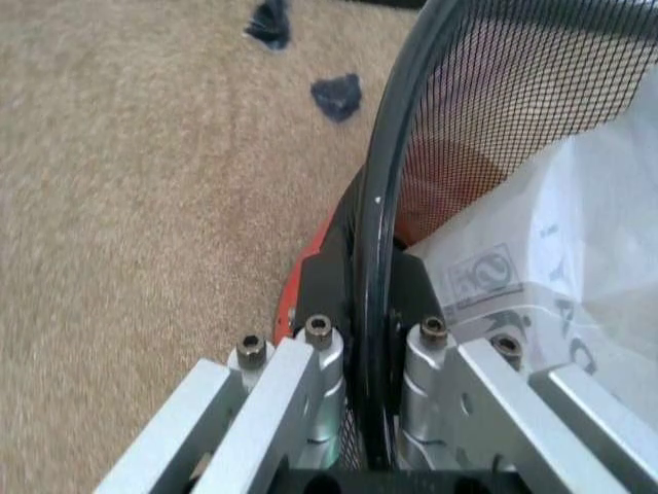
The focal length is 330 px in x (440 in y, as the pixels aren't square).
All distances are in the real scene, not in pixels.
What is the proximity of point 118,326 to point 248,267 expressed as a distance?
0.417 feet

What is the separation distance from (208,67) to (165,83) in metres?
0.048

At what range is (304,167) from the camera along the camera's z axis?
0.383 m

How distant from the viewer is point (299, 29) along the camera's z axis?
401 mm

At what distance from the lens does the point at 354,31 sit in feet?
1.374

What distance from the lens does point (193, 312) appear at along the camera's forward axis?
33.3cm

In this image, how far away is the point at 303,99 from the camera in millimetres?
393

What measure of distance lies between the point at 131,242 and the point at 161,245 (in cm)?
2.8

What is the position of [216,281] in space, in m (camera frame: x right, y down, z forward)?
(-0.114, 0.024, 0.343)

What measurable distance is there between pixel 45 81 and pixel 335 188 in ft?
0.993

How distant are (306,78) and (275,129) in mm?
63

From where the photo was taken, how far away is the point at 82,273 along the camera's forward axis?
0.310m

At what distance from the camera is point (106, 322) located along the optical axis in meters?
0.310

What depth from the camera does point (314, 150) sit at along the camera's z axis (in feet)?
1.275

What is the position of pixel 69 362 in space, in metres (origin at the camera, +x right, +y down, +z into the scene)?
(-0.231, 0.076, 0.297)

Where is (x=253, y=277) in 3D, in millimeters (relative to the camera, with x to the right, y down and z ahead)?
(-78, 22, 353)

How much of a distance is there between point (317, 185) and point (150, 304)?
0.196 metres

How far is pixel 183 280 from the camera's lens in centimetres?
33.4
